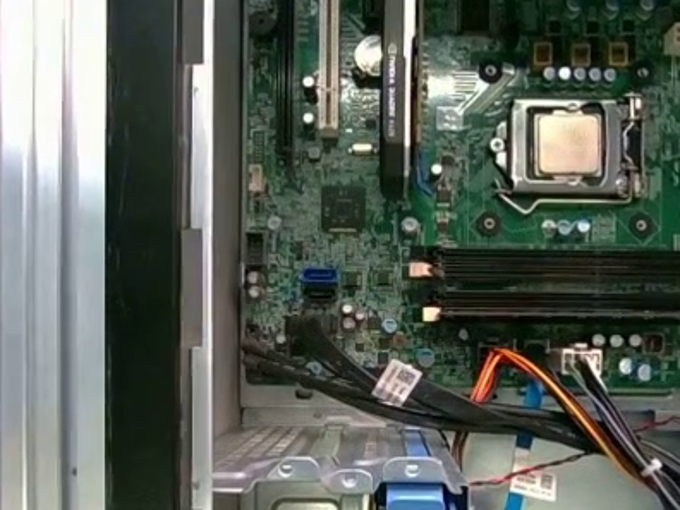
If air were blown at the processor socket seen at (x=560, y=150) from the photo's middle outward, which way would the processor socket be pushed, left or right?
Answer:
right
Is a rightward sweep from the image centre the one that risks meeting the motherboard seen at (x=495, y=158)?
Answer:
yes
